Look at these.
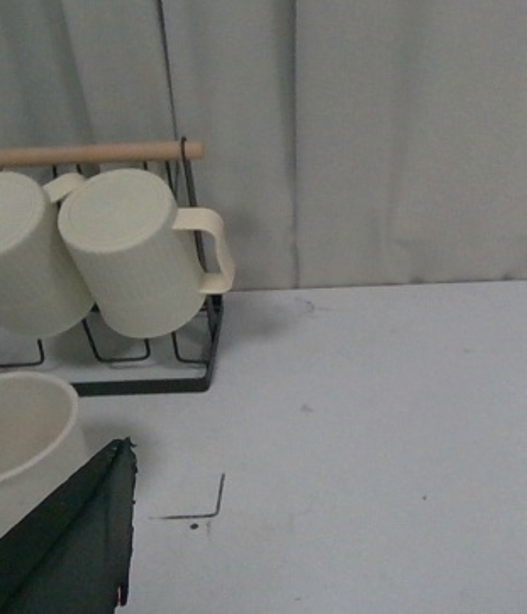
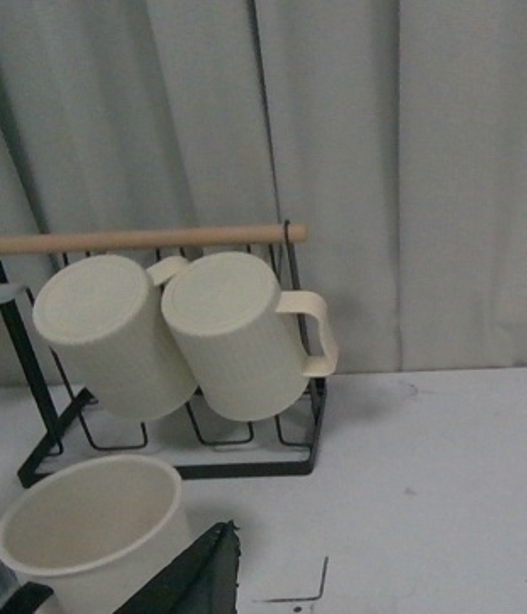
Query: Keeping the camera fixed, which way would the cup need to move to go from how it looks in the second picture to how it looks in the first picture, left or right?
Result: left
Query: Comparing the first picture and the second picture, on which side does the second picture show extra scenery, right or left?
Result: left
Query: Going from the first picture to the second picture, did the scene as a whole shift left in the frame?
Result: no
